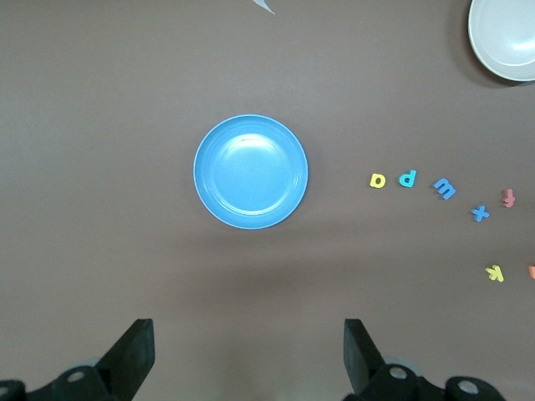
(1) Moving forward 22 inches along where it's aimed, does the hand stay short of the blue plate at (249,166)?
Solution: Nope
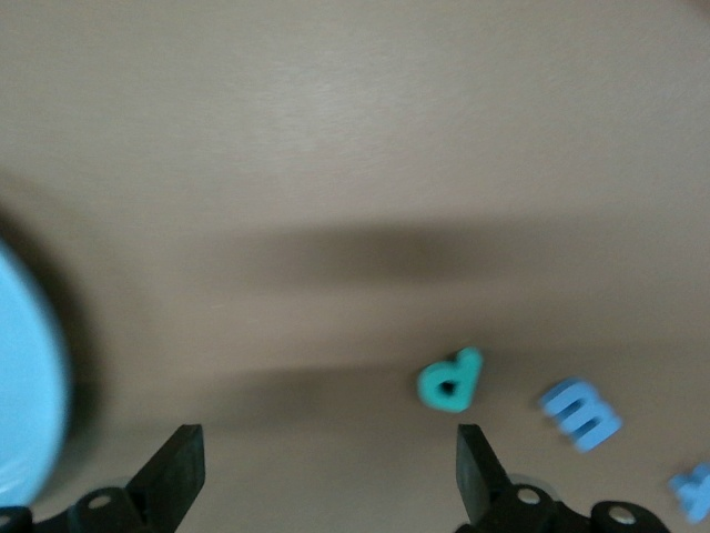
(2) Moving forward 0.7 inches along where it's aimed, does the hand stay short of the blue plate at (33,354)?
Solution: Yep
